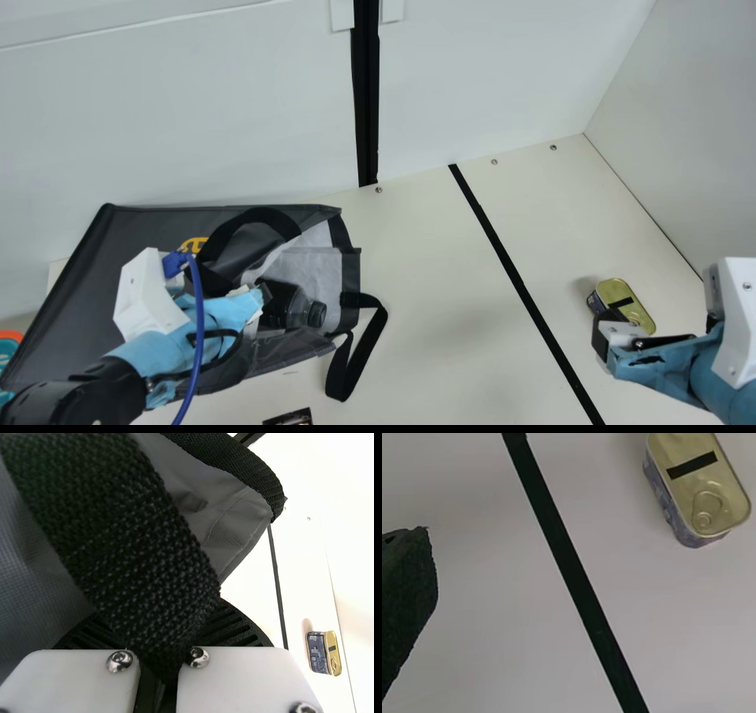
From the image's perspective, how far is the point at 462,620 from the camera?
39.5cm

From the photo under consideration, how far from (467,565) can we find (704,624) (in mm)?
194

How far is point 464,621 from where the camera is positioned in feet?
1.294

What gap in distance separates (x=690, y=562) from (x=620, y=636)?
8.3cm

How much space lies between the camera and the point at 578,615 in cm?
39.4

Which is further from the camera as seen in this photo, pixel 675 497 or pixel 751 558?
pixel 751 558

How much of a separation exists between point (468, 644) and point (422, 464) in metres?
0.154

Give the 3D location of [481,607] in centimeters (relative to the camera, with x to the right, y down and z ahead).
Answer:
(-6.6, 2.6, 39.7)

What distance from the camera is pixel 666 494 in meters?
0.377

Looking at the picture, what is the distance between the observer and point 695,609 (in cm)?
39.4

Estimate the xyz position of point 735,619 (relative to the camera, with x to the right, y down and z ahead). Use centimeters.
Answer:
(13.5, 3.8, 39.2)

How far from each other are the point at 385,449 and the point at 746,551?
0.318m

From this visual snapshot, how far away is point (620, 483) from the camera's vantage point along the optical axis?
0.416 metres

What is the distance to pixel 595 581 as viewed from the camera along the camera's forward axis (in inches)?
15.71

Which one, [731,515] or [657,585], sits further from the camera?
[657,585]

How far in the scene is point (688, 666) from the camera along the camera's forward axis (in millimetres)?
385

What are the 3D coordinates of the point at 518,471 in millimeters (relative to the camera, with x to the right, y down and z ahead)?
(-42, -87, 419)

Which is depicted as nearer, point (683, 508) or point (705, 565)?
point (683, 508)

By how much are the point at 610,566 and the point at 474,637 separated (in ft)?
0.385

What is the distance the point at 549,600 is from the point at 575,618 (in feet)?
0.081

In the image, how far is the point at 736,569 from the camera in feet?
1.312
